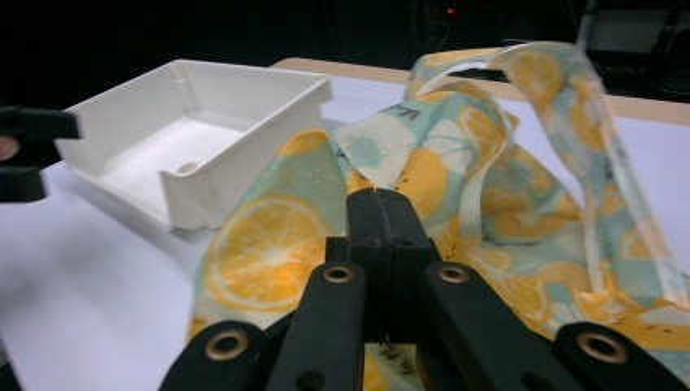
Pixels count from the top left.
[request] What's the depth to the spot at [176, 220] (centimetres)? Roughly is fine.
[reply] 31 cm from the camera.
[request] depth check: the spot at [197, 70] vs the spot at [74, 202], which is farther
[reply] That would be the spot at [197, 70].
[request] Of the two, the spot at [650, 119] and the spot at [56, 196], which one is farther back?
[reply] Looks like the spot at [56, 196].
[request] Say the depth of the spot at [671, 62]. Report lengths in centimetres. Roughly is fine.
[reply] That's 86 cm.
[request] What's the distance to the spot at [388, 282] from the camera position (centimetres)? Roughly is fine.
[reply] Somewhere near 8 cm.
